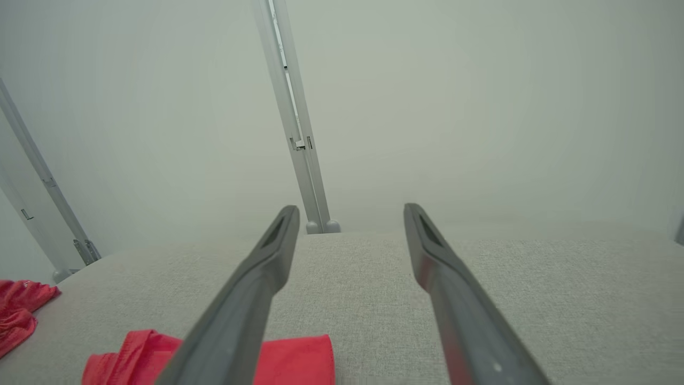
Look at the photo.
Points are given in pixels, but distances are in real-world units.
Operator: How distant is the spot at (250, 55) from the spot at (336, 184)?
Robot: 40.4 centimetres.
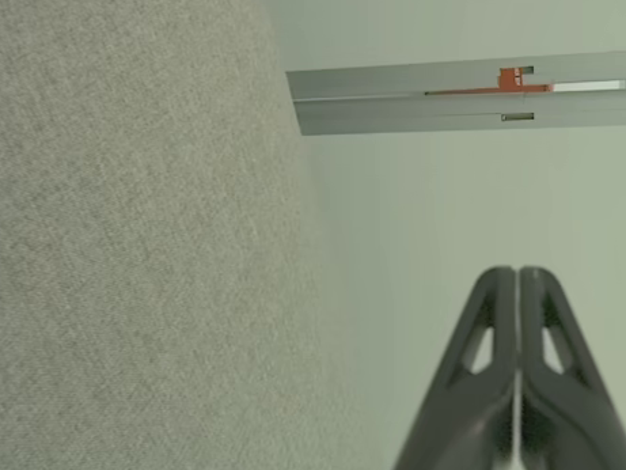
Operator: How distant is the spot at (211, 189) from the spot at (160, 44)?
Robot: 6.2 centimetres.
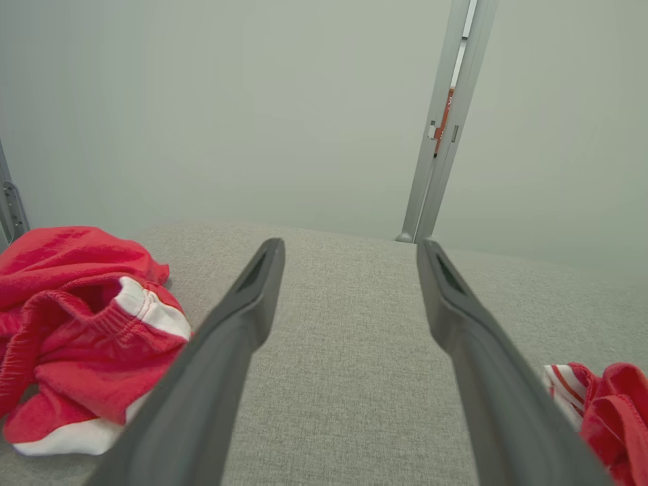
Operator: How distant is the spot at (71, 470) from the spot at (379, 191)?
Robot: 66.6 centimetres.
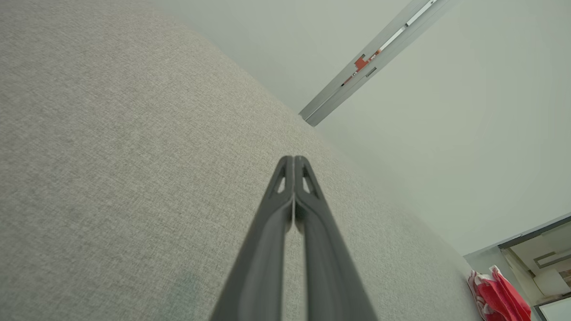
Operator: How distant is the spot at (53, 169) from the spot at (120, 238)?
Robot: 6.1 centimetres.
